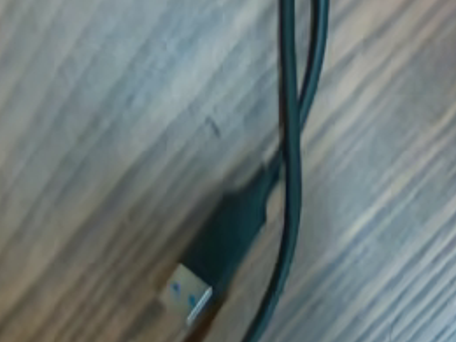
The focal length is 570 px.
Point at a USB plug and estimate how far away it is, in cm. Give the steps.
Pixel: (220, 248)
Edge pixels: (180, 314), (266, 166)
Size in the image = √((266 − 180)² + (314 − 166)²) = 171 px
True size ≈ 5.1 cm
Depth = focal length × true size ÷ size in the image = 570 × 5.1 ÷ 171 = 17.0 cm
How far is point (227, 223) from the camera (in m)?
0.166
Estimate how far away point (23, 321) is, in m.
0.176
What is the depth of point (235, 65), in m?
0.162
